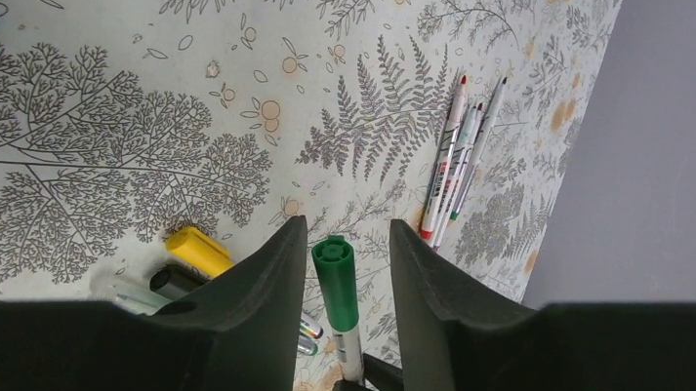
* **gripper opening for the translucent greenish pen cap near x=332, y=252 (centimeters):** 1.1
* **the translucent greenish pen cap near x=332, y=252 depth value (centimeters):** 12.4
